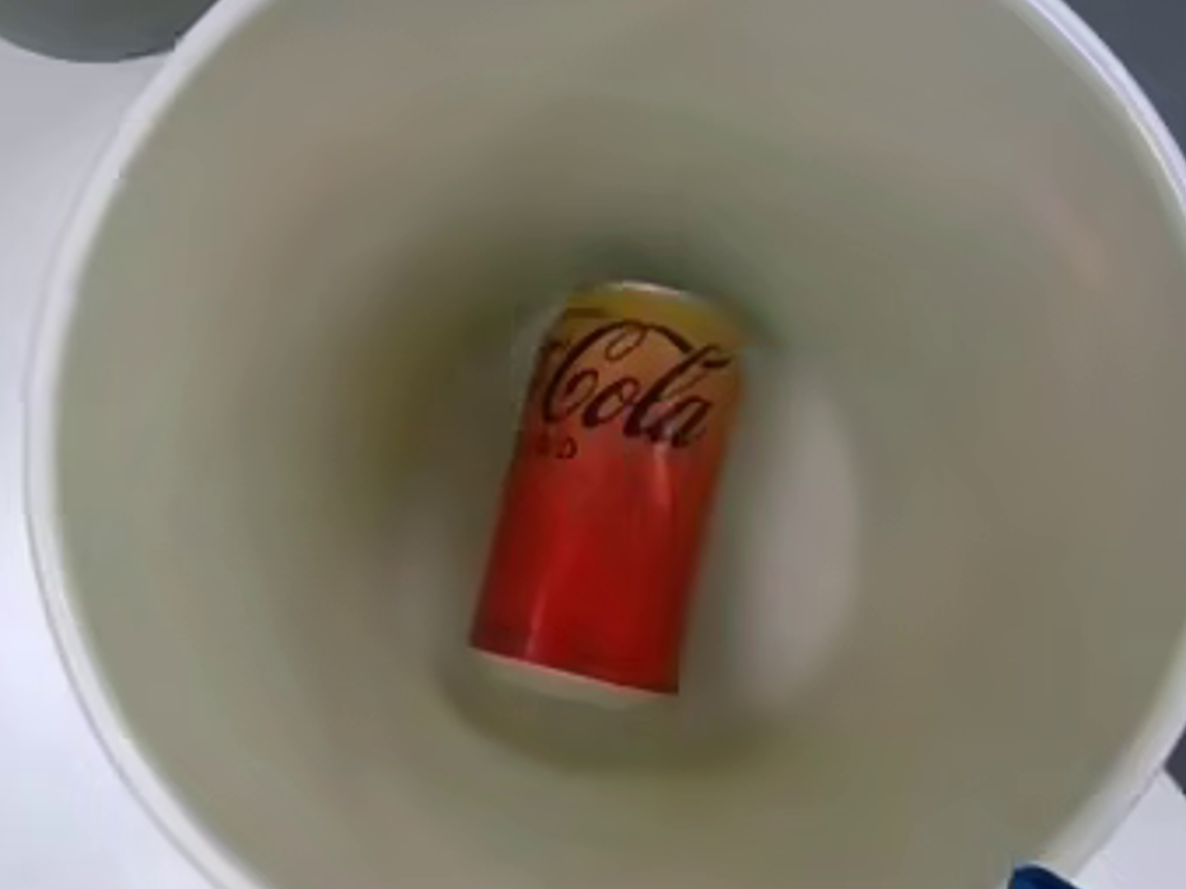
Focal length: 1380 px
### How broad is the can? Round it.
6 cm

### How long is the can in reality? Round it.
12 cm

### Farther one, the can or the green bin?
the can

